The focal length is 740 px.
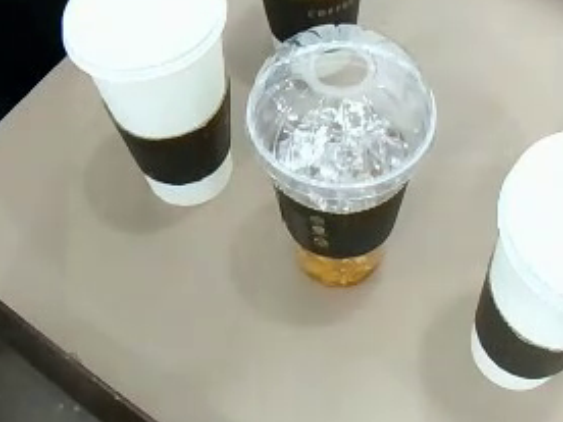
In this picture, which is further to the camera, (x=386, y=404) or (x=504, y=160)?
(x=504, y=160)

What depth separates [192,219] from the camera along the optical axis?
501 millimetres

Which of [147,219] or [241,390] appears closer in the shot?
[241,390]

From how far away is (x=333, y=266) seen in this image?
0.436 meters

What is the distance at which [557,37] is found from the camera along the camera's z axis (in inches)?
22.32

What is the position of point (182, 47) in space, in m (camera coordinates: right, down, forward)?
(-0.049, -0.083, 0.367)

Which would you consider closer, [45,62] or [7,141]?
[7,141]

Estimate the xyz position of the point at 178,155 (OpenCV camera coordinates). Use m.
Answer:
(-0.062, -0.034, 0.447)

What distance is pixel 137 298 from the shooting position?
1.553ft

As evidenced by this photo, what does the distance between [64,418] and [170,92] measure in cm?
21.2

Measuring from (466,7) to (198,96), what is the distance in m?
0.288

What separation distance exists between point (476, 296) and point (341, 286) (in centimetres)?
8.7

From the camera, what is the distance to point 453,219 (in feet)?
1.608

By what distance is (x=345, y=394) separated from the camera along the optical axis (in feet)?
1.428

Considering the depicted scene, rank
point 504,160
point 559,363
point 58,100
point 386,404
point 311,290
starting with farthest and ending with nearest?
point 58,100 → point 504,160 → point 311,290 → point 386,404 → point 559,363

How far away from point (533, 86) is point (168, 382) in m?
0.347

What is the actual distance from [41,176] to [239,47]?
18.4 cm

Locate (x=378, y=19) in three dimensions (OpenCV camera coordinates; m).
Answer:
(0.080, -0.155, 0.584)

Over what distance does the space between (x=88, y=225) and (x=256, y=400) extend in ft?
0.565

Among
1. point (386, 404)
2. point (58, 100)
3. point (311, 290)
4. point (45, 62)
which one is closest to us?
point (386, 404)

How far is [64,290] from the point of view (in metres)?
0.478

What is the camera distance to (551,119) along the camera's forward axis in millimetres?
527

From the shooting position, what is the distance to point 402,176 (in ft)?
1.136
